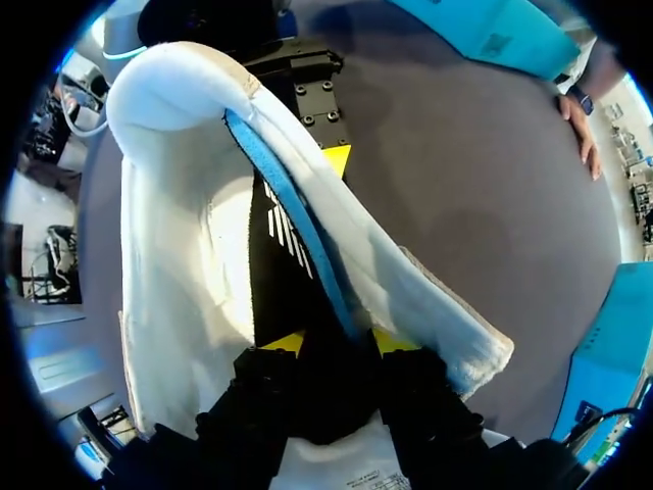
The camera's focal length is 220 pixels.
[INFO] distance camera to the spot at column 377, row 232 (centimetres): 7.6
[INFO] distance camera to the spot at column 502, row 158 (centimetres): 14.1
[INFO] distance camera to the spot at column 512, row 209 (centimetres): 13.8
[INFO] distance camera to the spot at column 401, row 320 (centimetres): 9.2
